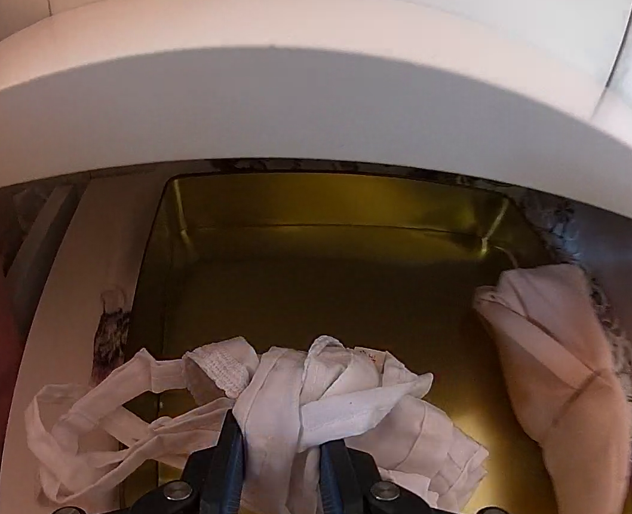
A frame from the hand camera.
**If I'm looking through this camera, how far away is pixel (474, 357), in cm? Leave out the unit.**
22.4

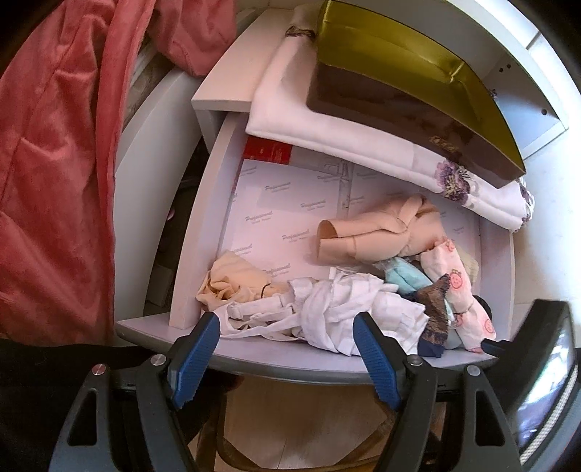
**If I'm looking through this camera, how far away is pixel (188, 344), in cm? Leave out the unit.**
7.9

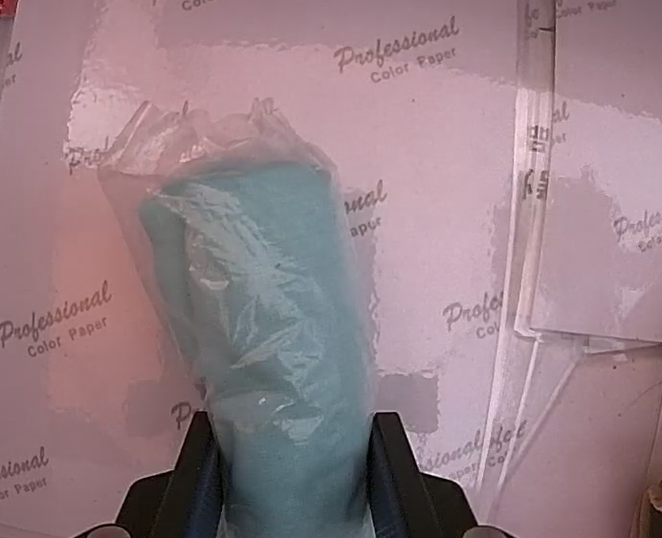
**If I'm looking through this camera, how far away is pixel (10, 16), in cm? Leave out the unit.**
13.7

